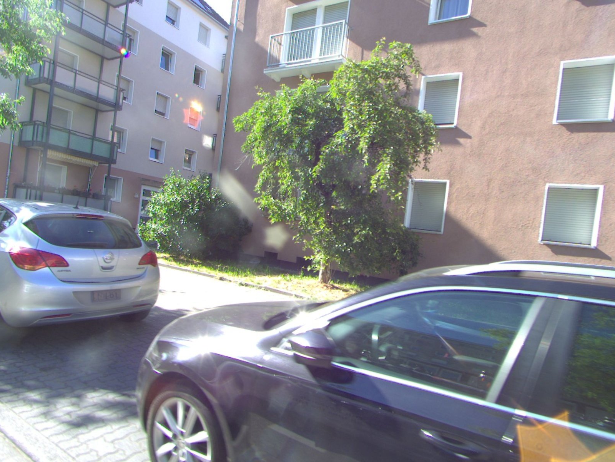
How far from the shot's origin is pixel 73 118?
20.6m

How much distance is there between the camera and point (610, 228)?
805cm

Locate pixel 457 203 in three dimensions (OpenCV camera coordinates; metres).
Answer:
(3.92, -0.70, 9.82)

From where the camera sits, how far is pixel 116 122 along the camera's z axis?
22.4m

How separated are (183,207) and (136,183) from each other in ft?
45.9

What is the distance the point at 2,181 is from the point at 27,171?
44.7 inches

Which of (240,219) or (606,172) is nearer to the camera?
(606,172)

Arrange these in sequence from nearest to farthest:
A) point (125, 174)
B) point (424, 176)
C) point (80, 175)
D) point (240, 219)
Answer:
point (424, 176) < point (240, 219) < point (80, 175) < point (125, 174)

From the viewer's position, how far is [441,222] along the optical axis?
1030 centimetres

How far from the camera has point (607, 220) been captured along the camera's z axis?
8106 millimetres

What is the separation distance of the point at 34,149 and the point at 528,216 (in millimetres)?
21584

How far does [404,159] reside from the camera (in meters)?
7.40

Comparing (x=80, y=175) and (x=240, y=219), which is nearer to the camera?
(x=240, y=219)

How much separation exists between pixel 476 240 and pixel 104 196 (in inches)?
828

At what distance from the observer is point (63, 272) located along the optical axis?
3998 mm

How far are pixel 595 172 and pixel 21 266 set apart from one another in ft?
34.1

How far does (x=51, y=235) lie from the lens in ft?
13.4

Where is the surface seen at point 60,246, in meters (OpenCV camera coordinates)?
(-2.60, 0.16, 4.10)

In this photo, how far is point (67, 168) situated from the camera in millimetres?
20534

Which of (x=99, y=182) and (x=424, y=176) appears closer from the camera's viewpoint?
(x=424, y=176)

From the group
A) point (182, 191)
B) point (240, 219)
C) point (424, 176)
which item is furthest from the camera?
point (240, 219)

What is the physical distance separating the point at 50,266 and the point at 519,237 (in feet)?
30.3

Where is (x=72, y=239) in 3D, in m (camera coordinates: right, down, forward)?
(-2.54, 0.09, 4.19)
